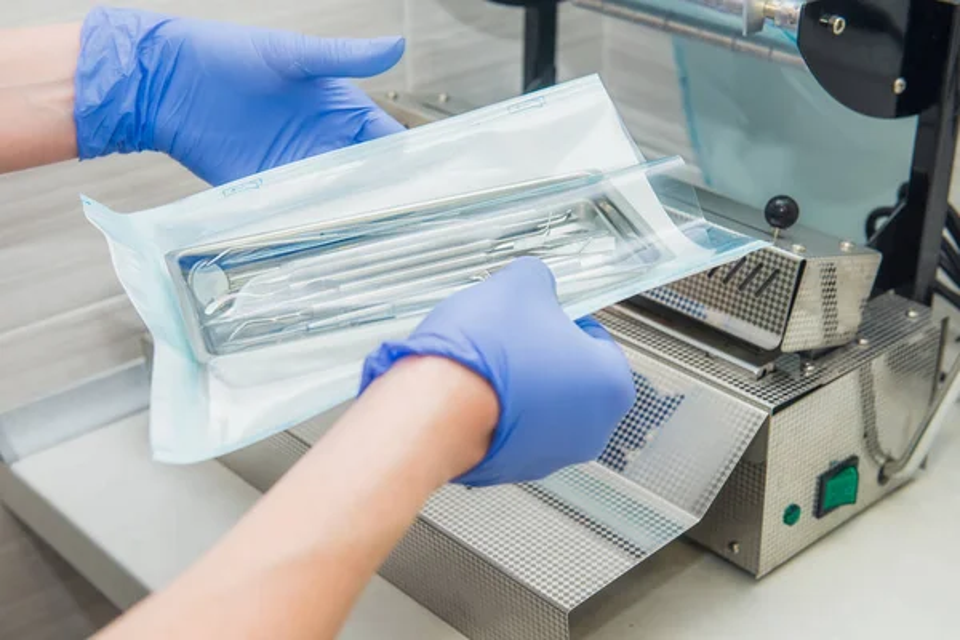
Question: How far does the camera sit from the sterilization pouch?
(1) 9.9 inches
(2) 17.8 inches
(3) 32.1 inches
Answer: 3

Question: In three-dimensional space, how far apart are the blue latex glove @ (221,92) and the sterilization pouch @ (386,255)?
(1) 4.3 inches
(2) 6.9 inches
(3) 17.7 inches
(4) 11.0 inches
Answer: 2

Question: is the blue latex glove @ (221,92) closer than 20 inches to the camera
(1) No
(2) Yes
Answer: 1

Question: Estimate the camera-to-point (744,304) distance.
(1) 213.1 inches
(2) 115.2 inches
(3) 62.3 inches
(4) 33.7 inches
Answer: 4

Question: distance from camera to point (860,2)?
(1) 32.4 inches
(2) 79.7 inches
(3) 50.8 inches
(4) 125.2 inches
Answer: 1

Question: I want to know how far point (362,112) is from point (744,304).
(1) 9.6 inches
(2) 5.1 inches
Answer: 1

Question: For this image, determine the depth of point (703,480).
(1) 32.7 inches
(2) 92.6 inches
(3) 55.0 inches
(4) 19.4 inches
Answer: 1

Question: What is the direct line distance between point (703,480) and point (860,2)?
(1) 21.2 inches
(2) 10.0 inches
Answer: 2

